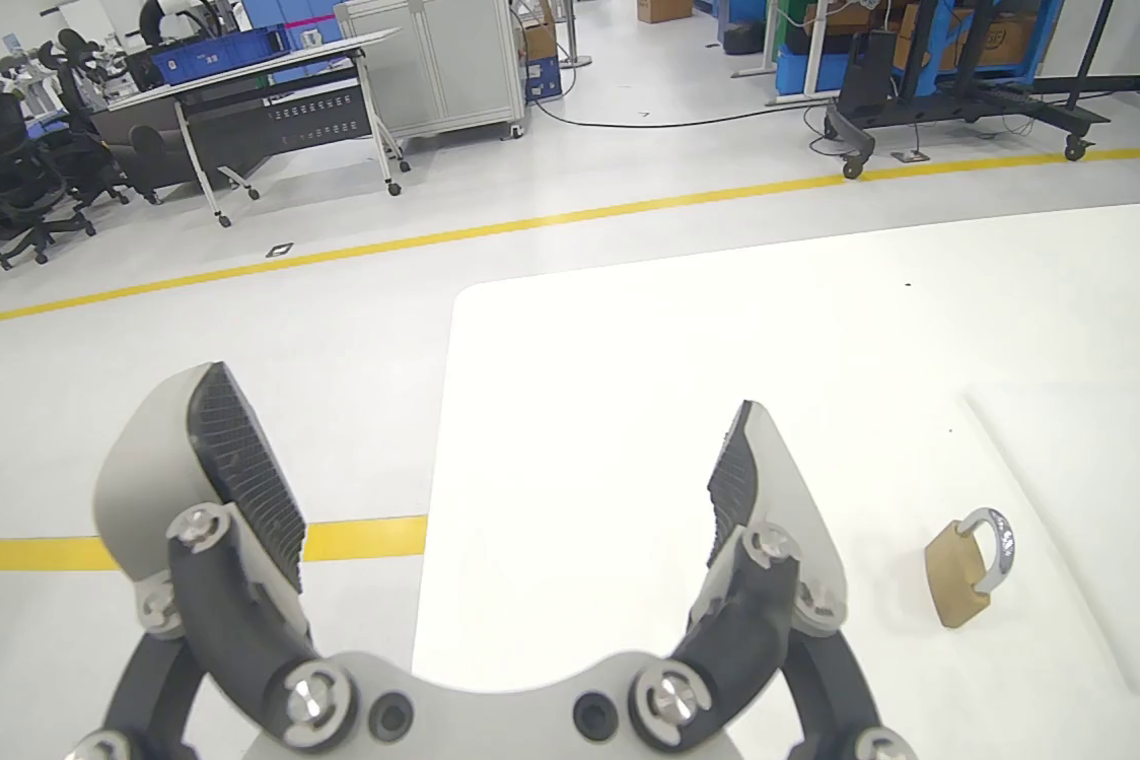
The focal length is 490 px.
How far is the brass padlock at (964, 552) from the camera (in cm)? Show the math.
True size ≈ 4.0 cm
Endpoints: (949, 523), (989, 600)
Size in the image = √((989 − 949)² + (600 − 523)²) = 87 px
Depth = focal length × true size / size in the image = 490 × 4.0 / 87 = 22.5 cm
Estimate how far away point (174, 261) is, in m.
2.649
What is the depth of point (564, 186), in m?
2.426
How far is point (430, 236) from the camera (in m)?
2.287
